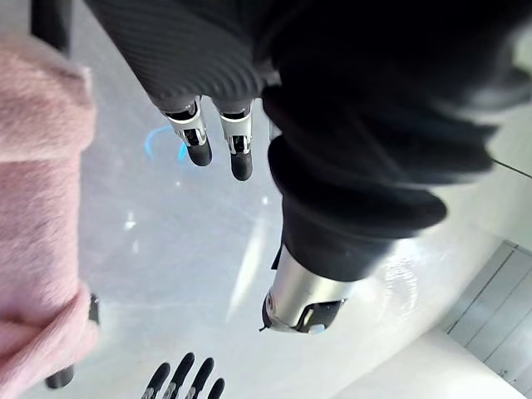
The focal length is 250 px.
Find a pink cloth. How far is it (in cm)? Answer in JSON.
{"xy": [36, 208], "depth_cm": 10.8}
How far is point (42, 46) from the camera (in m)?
0.103
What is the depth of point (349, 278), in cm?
8.7
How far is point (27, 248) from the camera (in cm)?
11.4
